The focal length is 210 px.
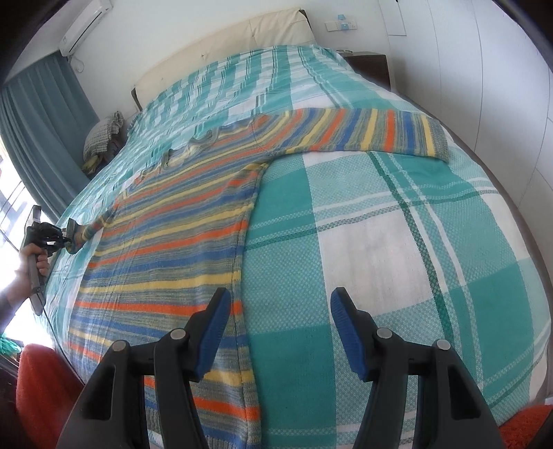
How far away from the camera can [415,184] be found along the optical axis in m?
0.172

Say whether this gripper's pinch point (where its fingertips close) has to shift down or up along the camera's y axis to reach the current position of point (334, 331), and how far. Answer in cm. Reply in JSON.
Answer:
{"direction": "down", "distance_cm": 2.7}

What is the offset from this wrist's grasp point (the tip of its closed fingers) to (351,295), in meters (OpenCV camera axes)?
(0.050, 0.005, 0.011)

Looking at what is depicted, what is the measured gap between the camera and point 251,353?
13.8cm

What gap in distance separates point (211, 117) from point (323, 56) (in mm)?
992

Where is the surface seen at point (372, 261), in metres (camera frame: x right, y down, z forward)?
(0.070, 0.018, 0.149)

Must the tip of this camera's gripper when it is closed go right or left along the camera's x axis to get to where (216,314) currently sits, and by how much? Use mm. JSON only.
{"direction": "left", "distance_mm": 30}

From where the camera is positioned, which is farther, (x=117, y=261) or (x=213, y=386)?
(x=117, y=261)

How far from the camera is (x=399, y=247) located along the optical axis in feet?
0.481

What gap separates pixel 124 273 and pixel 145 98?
2103 millimetres

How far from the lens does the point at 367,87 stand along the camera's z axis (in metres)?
0.355

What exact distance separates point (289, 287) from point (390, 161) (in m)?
0.170

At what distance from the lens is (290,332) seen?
0.140 meters

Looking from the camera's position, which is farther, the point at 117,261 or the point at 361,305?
the point at 117,261

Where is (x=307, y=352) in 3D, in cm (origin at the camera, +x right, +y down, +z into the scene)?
(1.9, 7.8, 12.7)

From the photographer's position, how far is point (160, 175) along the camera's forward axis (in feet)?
1.346

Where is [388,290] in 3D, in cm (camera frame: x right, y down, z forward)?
(7.7, 3.8, 13.2)

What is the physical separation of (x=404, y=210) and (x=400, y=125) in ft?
0.518

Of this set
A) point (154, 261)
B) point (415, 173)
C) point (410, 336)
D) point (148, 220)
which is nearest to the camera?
point (410, 336)

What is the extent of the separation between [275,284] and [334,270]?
4.7cm

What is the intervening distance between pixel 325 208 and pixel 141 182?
1.553ft

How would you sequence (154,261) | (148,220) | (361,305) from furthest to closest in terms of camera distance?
(148,220)
(154,261)
(361,305)

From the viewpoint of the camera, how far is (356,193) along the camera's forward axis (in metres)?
0.192

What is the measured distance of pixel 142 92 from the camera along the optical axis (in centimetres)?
137.7

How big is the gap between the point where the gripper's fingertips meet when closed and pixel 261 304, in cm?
3.8

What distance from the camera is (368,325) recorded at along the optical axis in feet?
0.260

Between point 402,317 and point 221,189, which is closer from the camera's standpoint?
point 402,317
